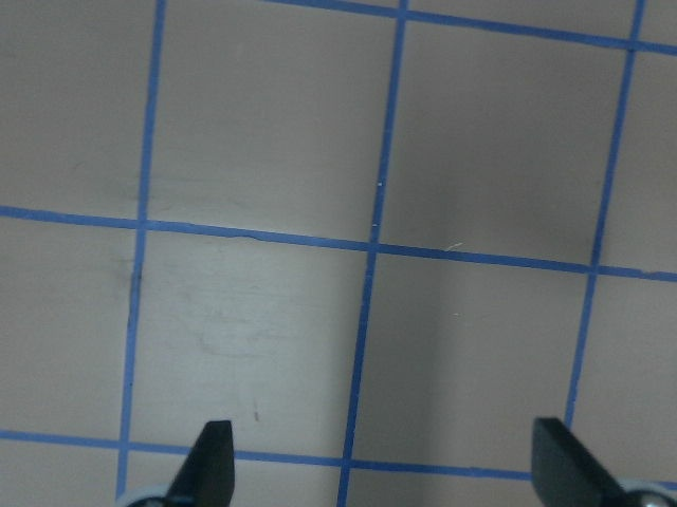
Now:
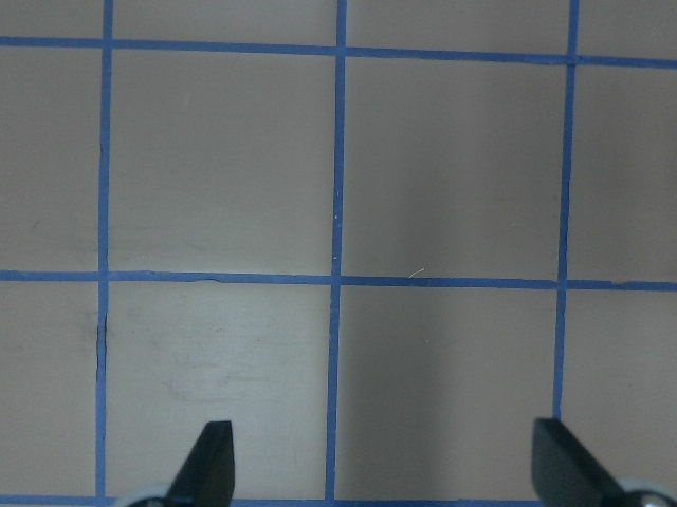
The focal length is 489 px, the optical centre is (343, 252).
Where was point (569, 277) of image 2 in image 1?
[601, 263]
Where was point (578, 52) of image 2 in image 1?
[639, 38]
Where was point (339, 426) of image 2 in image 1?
[363, 389]
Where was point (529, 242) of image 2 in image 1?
[567, 226]
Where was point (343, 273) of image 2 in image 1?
[381, 240]
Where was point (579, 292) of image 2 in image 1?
[609, 278]
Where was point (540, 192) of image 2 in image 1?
[583, 177]
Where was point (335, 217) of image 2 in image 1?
[379, 184]
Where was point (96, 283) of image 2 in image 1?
[134, 231]
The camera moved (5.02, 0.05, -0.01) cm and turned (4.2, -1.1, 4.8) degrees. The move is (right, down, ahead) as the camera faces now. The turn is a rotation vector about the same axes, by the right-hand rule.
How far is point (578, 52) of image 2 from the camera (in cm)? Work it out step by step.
In image 1: (639, 38)
Lens distortion: small
Without the rotation = (639, 38) rotated by (-4.2, 1.1, -4.8) degrees = (625, 54)
Parallax in x = 625 - 578 = 47 px
Pixels from centre = 625 - 343 = 282 px
Depth = (focal length × move right - pixels from centre × move ahead) / parallax = (489 × 5.02 - 282 × (-0.01)) / 47 = (2454.78 - (-2.82)) / 47 = 2457.6 / 47 = 52.3 cm
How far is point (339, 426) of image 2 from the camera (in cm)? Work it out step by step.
In image 1: (363, 389)
Lens distortion: small
Without the rotation = (363, 389) rotated by (-4.2, 1.1, -4.8) degrees = (386, 426)
Parallax in x = 386 - 339 = 47 px
Pixels from centre = 386 - 343 = 43 px
Depth = (focal length × move right - pixels from centre × move ahead) / parallax = (489 × 5.02 - 43 × (-0.01)) / 47 = (2454.78 - (-0.43)) / 47 = 2455.21 / 47 = 52.2 cm
